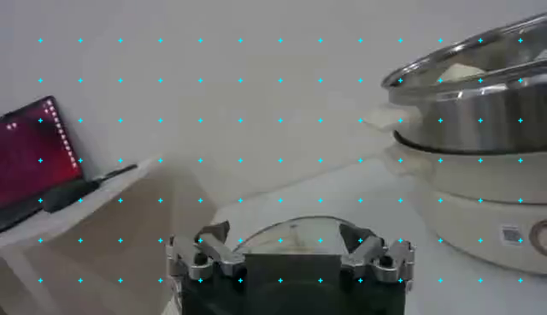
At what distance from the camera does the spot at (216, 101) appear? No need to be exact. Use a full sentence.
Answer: In this image, the depth of the spot at (216, 101) is roughly 29 inches.
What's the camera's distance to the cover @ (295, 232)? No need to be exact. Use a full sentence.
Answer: Relative to the camera, the cover @ (295, 232) sits at a depth of 17 inches.
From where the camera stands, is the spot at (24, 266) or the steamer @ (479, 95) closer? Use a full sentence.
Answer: Of the spot at (24, 266) and the steamer @ (479, 95), the shallower in depth is the steamer @ (479, 95).
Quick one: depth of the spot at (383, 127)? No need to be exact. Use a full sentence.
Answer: From where the picture was taken, the spot at (383, 127) is about 12 inches away.
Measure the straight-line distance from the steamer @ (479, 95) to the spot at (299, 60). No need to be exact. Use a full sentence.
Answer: The Euclidean distance from the steamer @ (479, 95) to the spot at (299, 60) measures 19 inches.
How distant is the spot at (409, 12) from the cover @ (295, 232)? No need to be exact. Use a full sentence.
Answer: The straight-line distance between the cover @ (295, 232) and the spot at (409, 12) is 21 inches.
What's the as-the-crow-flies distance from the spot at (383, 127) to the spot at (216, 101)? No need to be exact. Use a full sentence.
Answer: The distance separating the spot at (383, 127) and the spot at (216, 101) is roughly 20 inches.
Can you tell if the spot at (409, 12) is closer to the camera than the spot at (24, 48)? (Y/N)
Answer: Y
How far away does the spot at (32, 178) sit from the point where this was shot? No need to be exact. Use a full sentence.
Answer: The spot at (32, 178) lies at roughly 33 inches from the camera.
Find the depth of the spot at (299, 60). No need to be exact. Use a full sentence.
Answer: The camera depth at the spot at (299, 60) is 26 inches.
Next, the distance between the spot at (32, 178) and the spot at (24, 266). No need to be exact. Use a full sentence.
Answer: In the real scene, the spot at (32, 178) and the spot at (24, 266) are separated by 15 inches, point to point.
